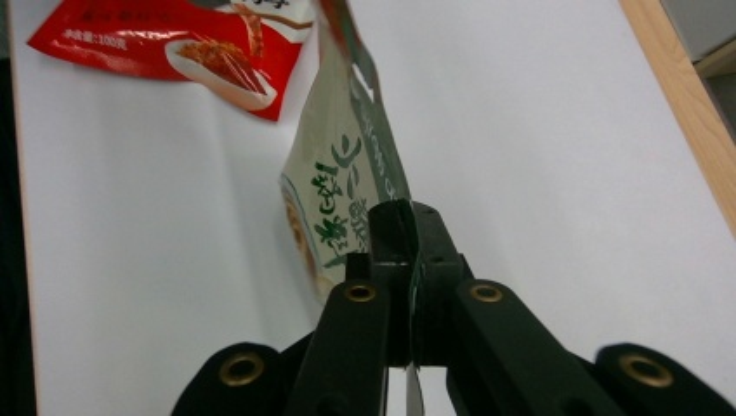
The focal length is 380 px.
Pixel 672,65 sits 391 millimeters from the camera.
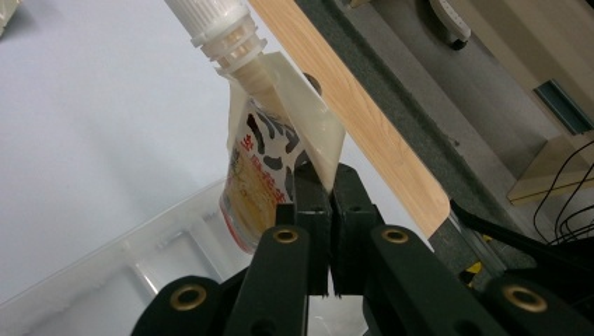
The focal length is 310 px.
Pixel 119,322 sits 230 millimeters from the camera.
